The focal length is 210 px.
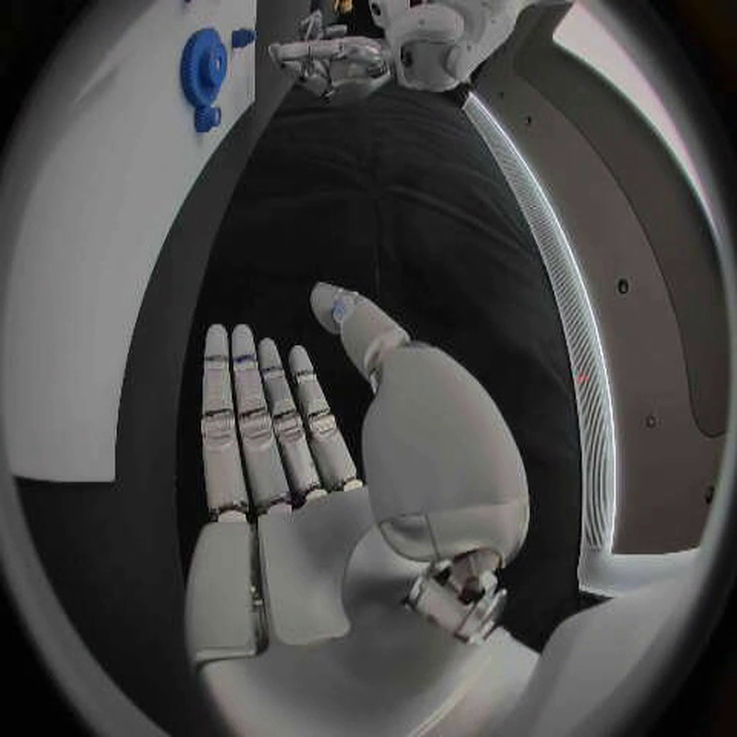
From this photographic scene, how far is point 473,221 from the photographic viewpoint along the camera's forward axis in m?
0.93

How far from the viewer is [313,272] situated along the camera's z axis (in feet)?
2.10

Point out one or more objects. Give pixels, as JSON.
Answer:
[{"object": "board", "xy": [92, 277]}, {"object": "gear", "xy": [203, 69]}]

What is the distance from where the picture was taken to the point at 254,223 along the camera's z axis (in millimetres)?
614

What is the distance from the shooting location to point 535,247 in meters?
1.11

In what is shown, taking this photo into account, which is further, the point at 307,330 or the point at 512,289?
the point at 512,289

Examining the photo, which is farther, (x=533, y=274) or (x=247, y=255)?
(x=533, y=274)

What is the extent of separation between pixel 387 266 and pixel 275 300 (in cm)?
40.3

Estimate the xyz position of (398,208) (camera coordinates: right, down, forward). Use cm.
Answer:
(15.8, -56.1, 79.8)

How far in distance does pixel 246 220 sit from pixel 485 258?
108.7 cm

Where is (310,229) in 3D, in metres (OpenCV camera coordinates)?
(-0.183, -0.397, 0.667)

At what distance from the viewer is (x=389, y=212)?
0.78 metres

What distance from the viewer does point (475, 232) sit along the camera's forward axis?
0.92 metres

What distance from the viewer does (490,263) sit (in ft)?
2.95

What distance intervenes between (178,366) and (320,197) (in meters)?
0.76

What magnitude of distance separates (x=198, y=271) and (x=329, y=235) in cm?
58.1

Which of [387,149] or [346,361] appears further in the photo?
[387,149]

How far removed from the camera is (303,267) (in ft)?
2.08
